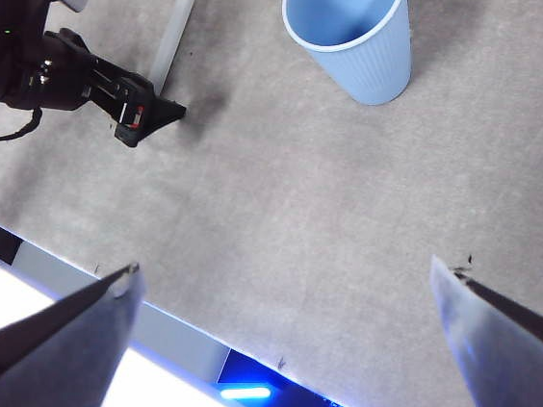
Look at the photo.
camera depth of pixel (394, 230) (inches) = 13.1
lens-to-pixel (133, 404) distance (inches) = 15.7
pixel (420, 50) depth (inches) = 14.1
